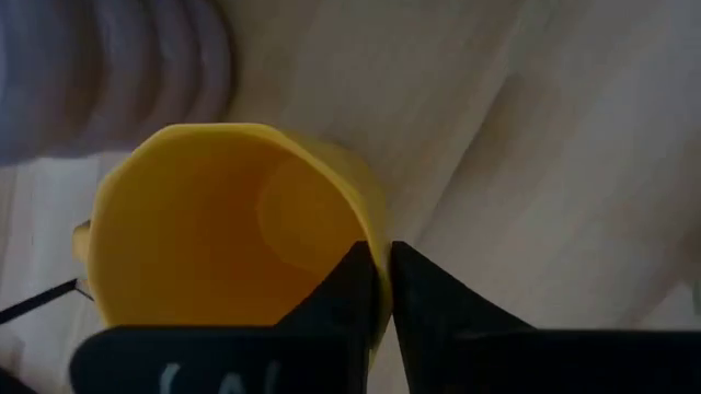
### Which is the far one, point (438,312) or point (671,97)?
Point (671,97)

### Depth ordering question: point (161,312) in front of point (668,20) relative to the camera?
Yes

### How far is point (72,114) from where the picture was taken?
Roughly 4.4 in

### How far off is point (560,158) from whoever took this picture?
Roughly 7.7 in

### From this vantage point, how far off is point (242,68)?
Roughly 7.2 in

